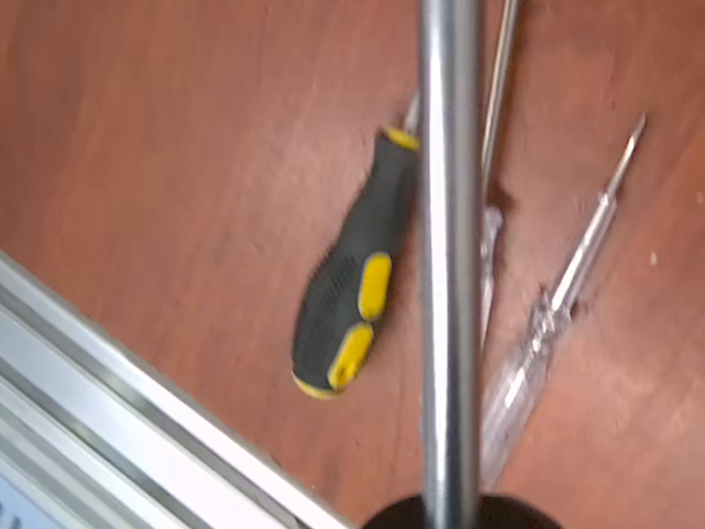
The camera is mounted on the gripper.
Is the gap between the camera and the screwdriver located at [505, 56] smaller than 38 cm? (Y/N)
Y

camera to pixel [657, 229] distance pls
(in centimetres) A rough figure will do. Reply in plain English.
Pixel [657, 229] is at a depth of 20 cm.

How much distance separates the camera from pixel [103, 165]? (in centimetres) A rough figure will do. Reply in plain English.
The distance between the lens and pixel [103, 165] is 28 cm.

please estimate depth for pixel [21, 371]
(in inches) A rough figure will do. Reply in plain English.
Pixel [21, 371] lies at roughly 13 in from the camera.

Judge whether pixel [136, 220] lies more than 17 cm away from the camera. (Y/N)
Y

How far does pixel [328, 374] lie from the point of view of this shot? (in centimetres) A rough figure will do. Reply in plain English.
Seen from the camera, pixel [328, 374] lies at a depth of 24 cm.

